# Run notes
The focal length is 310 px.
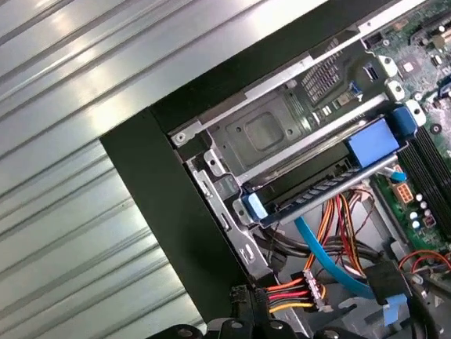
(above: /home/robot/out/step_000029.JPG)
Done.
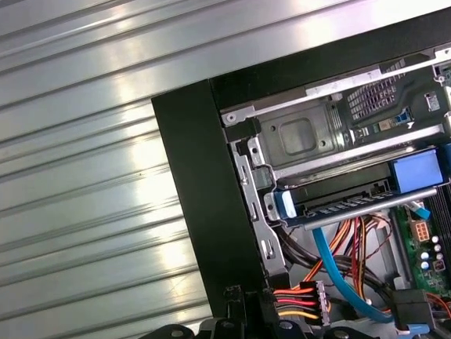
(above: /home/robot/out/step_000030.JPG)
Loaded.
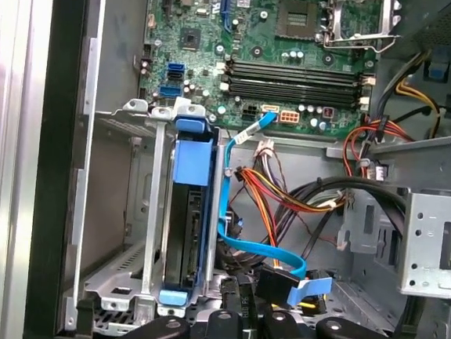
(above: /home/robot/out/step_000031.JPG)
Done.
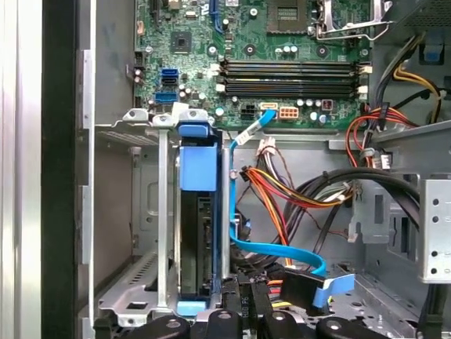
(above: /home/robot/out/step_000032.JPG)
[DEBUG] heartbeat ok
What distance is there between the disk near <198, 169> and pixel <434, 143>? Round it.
About 0.17 meters.
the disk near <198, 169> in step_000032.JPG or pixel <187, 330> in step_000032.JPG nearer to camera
Pixel <187, 330> in step_000032.JPG.
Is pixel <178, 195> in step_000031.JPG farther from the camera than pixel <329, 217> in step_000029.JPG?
No.
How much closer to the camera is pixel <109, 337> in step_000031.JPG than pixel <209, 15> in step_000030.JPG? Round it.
0.18 meters.
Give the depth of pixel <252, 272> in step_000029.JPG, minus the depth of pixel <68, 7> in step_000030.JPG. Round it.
-0.18 meters.
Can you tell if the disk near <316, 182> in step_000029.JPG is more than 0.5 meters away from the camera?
No.
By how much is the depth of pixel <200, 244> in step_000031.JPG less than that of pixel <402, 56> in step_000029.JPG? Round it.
0.14 meters.
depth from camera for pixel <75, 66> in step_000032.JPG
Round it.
About 0.17 meters.
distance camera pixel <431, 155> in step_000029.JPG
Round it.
About 0.33 meters.
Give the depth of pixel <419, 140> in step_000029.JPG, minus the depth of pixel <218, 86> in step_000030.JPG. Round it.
0.15 meters.
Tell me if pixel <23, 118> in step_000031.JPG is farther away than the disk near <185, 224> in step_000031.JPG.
Yes.
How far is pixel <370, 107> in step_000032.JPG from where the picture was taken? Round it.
About 0.33 meters.
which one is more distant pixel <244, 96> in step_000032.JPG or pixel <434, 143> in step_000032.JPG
Pixel <244, 96> in step_000032.JPG.
